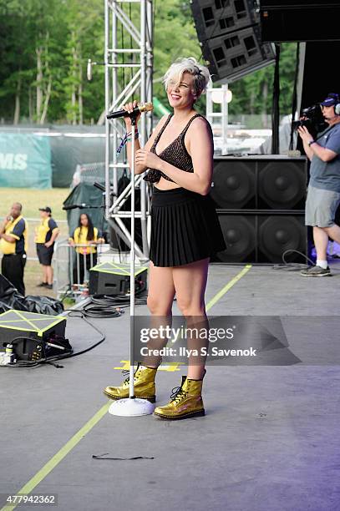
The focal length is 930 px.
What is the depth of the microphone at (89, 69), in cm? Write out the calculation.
Edges: (89, 58), (89, 81)
Physical span across the view ≈ 33.8 cm
Span in pixels = 81 - 58 = 23 px
Distance = focal length · physical span / span in pixels = 930 · 33.8 / 23 = 1366.7 cm
